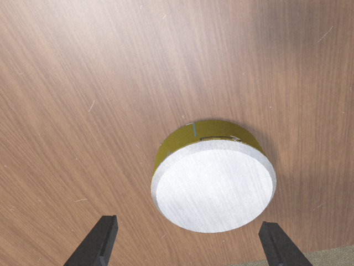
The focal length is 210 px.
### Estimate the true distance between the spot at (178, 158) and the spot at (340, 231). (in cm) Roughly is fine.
Roughly 21 cm in a straight line.

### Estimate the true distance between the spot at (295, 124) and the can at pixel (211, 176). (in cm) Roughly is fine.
Roughly 8 cm in a straight line.

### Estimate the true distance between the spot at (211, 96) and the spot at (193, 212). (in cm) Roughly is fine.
Roughly 8 cm in a straight line.

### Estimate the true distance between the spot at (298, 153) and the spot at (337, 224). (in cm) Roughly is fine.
Roughly 11 cm in a straight line.

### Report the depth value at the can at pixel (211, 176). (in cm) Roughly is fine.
It's 13 cm away.

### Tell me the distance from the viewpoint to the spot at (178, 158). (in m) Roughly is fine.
The camera is 0.12 m from the spot at (178, 158).

